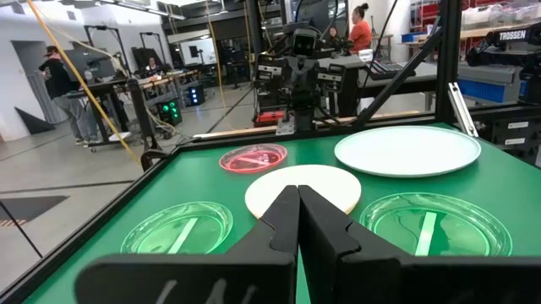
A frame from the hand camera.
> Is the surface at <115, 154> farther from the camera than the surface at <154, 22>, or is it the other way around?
The surface at <154, 22>
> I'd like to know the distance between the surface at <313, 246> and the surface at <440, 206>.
Around 1.2 feet
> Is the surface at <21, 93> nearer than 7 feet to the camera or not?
No
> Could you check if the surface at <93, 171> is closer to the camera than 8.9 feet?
No
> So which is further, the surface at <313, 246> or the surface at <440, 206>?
The surface at <440, 206>
